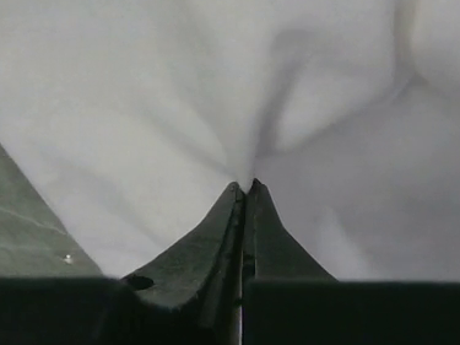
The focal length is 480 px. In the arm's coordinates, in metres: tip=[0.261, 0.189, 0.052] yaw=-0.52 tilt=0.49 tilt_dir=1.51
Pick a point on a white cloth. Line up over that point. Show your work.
White cloth: at (395, 31)
Where the gripper would land: (256, 176)
Error right in the picture ≈ 0.039 m
Error up in the picture ≈ 0.050 m
Picture right, in the arm's axes = (cos(yaw), sin(yaw)) = (cos(-0.52), sin(-0.52)) = (0.868, -0.497)
Picture up, in the arm's axes = (-sin(yaw), cos(yaw)) = (0.497, 0.868)
Move = error right * picture right + error up * picture up = 0.039 * (0.868, -0.497) + 0.050 * (0.497, 0.868) = (0.059, 0.024) m
New position = tip + move = (0.261, 0.189) + (0.059, 0.024) = (0.320, 0.213) m
Length of the move = sqrt(0.059^2 + 0.024^2) = 0.064 m
Lined up already (within 0.02 m)? 0.064 >= 0.02, so no
